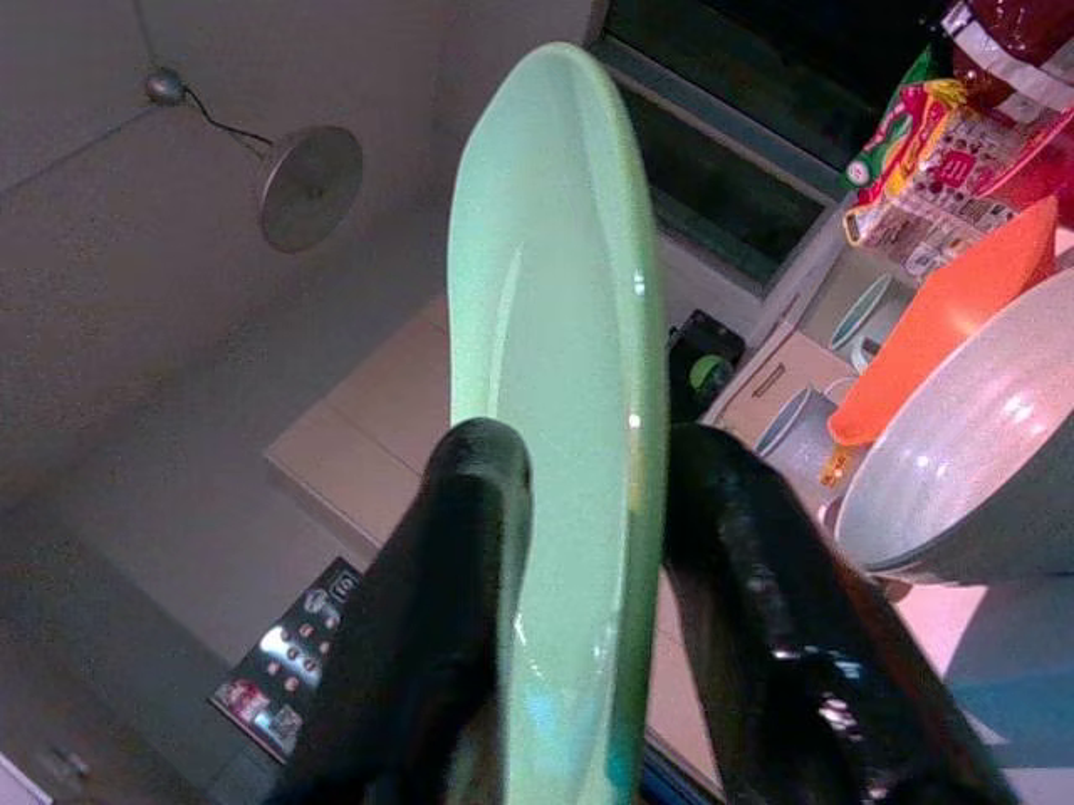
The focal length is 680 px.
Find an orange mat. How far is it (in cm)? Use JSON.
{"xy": [942, 311], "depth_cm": 46.0}
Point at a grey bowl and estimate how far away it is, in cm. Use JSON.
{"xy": [974, 455], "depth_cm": 29.9}
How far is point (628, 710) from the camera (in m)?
0.07
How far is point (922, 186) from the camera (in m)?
0.56
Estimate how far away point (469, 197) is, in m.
0.20
